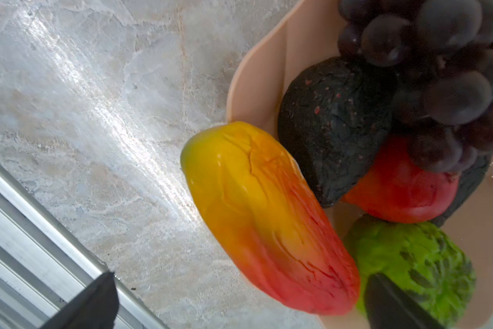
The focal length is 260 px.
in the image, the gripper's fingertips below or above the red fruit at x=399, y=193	Below.
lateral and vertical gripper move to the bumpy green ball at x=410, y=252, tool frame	Right: 9 cm and down: 3 cm.
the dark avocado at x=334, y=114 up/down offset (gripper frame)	Up: 4 cm.
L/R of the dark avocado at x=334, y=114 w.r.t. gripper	Right.
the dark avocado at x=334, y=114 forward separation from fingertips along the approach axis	6 cm.
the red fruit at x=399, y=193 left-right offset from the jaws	Right: 9 cm.
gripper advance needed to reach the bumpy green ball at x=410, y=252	4 cm.
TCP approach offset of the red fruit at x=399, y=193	6 cm.
